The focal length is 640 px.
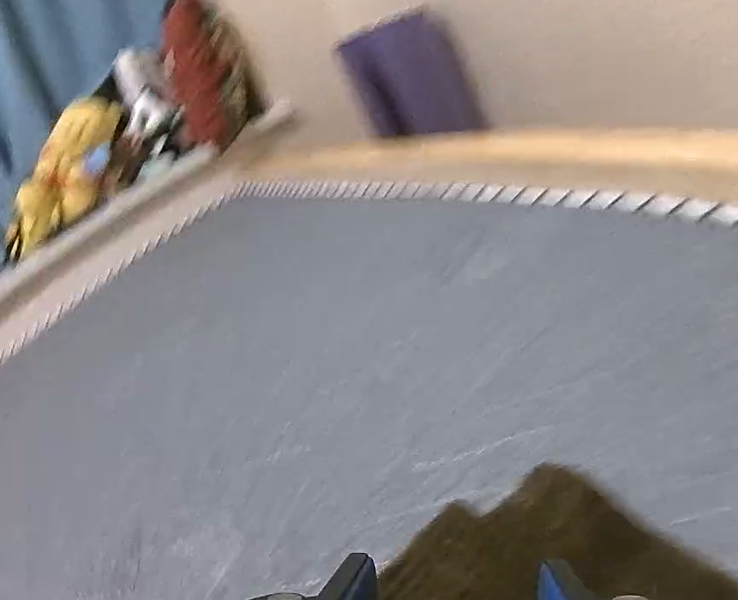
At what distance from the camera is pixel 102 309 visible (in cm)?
114.6

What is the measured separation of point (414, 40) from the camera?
1134 mm

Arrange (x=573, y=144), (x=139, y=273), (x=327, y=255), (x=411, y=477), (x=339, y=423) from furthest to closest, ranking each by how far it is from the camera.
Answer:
1. (x=139, y=273)
2. (x=327, y=255)
3. (x=573, y=144)
4. (x=339, y=423)
5. (x=411, y=477)

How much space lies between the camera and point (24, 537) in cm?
52.2

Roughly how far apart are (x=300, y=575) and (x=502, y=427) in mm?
139

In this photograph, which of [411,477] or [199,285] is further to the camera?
[199,285]

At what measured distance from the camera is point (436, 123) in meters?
1.175

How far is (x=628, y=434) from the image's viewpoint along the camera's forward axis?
29.5 centimetres

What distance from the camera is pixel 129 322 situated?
3.133 ft

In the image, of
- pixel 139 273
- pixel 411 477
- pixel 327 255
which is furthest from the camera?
pixel 139 273

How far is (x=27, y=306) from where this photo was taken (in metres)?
1.254

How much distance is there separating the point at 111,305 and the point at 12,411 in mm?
282

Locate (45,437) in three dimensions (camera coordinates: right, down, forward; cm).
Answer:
(-40.9, 14.9, 72.2)

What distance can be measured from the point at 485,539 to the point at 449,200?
567 millimetres

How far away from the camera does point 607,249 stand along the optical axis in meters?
0.480

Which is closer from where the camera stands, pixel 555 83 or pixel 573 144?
pixel 573 144

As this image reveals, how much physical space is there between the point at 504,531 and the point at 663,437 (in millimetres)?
104

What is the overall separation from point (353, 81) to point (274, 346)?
754 mm

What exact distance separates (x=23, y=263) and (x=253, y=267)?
0.722m

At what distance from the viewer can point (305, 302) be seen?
669mm

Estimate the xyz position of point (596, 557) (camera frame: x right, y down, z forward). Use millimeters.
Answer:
(82, 93, 211)

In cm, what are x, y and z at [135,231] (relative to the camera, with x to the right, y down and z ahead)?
(-51.3, -16.7, 134.9)
